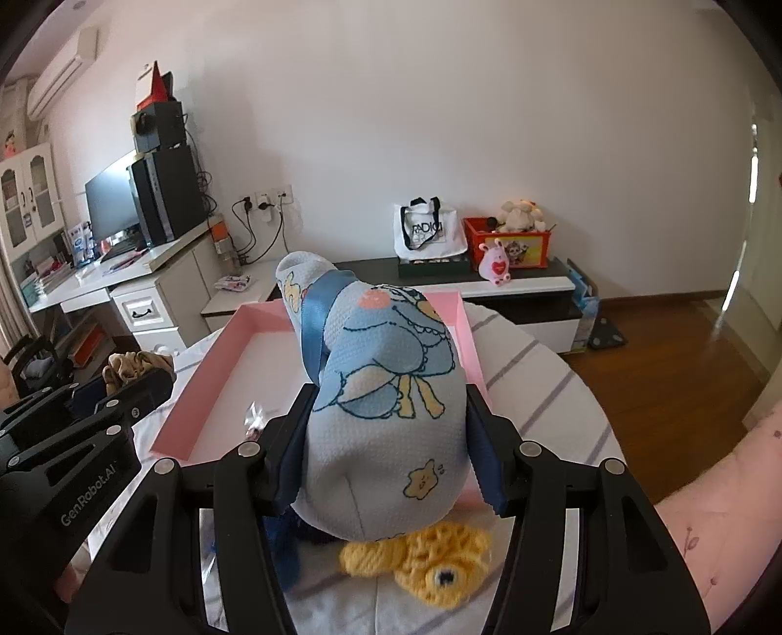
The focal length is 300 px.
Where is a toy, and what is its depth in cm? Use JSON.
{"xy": [495, 265], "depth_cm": 110.4}
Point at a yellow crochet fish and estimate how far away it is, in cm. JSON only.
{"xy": [438, 563], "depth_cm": 13.6}
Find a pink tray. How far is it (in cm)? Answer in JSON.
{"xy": [205, 424], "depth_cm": 28.0}
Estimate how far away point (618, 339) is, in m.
1.322
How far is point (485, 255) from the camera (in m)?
1.127
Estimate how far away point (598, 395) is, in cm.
109.5
